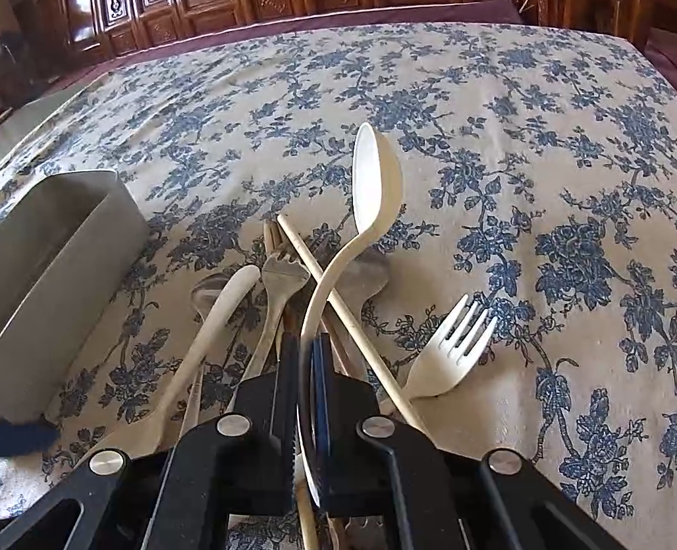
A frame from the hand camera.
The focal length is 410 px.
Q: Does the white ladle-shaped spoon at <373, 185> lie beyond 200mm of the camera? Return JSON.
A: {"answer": false}
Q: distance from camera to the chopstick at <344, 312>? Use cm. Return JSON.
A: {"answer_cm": 18.9}
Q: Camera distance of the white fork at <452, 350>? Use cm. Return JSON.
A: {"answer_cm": 17.6}
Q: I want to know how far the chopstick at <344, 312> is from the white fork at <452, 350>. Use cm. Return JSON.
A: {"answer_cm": 5.3}
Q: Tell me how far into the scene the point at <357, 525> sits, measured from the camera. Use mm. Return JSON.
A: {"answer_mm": 139}
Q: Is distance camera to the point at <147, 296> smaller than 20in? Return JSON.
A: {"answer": true}
